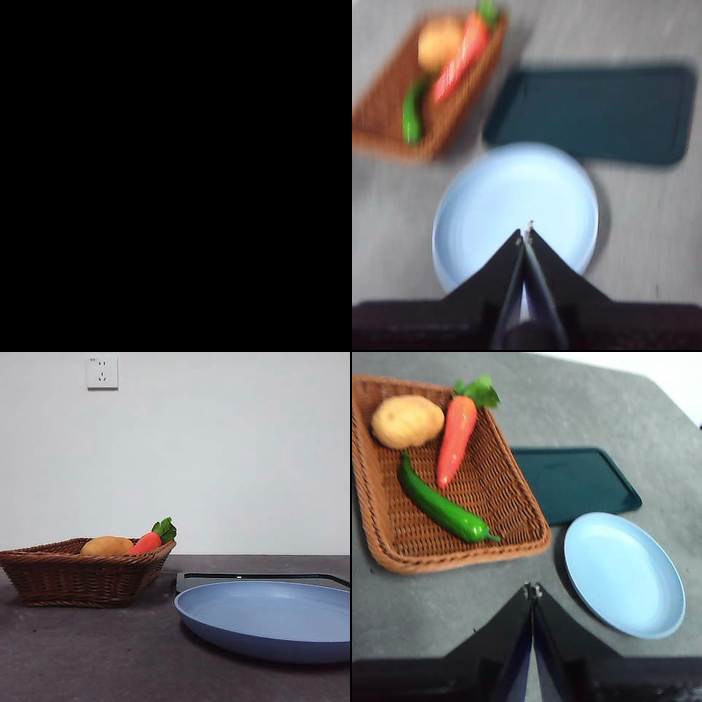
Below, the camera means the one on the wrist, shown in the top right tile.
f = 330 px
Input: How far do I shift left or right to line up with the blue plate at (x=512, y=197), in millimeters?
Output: Approximately 16 millimeters left.
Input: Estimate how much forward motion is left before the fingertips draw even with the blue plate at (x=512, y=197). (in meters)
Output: 0.277 meters in the pointing direction.
